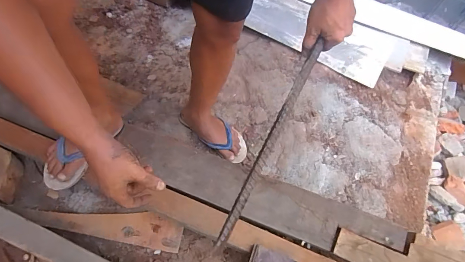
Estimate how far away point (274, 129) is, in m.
0.532
